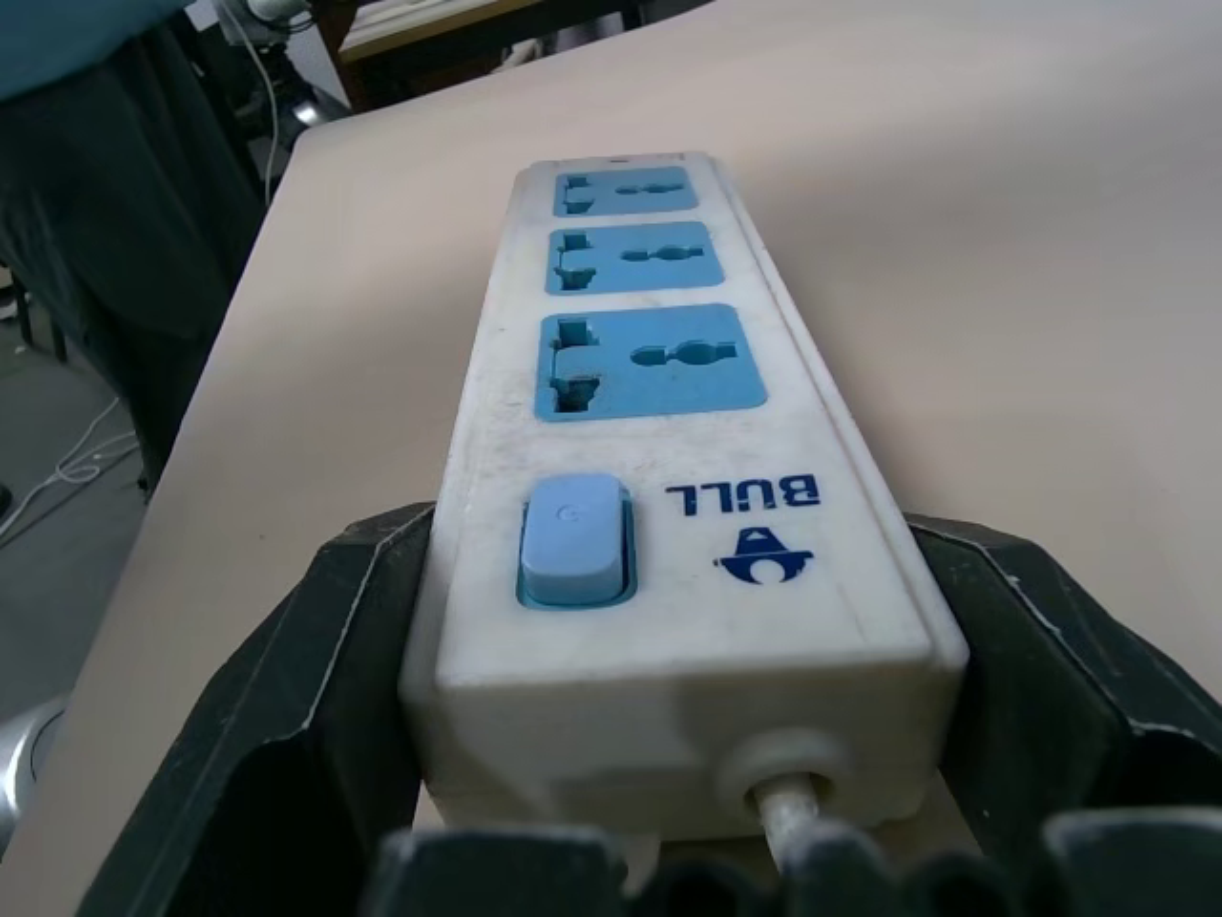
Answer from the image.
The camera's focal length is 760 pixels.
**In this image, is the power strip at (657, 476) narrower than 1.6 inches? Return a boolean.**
false

